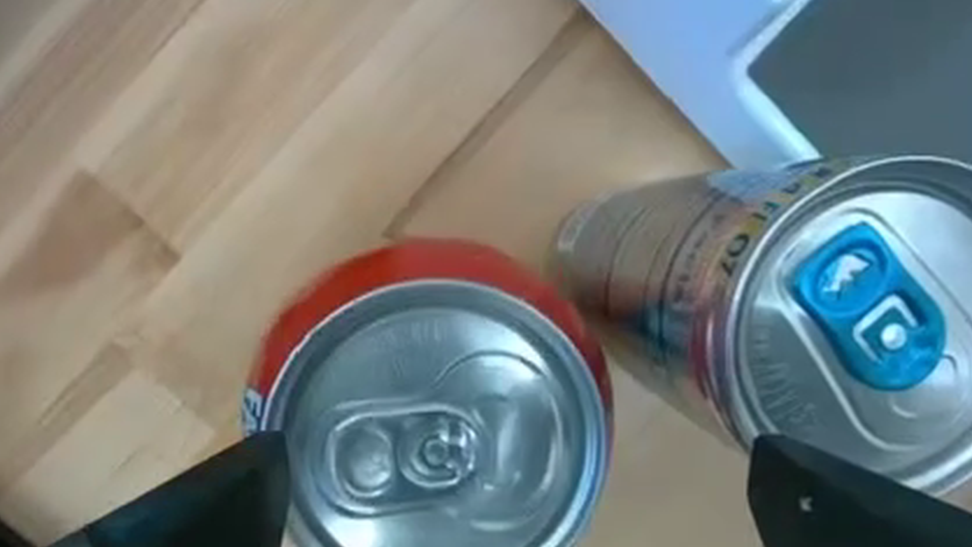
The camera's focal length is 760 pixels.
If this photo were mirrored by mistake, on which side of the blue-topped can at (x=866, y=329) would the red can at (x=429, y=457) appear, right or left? right
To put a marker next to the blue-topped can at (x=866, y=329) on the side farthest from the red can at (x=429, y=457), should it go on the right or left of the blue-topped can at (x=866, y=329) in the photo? right
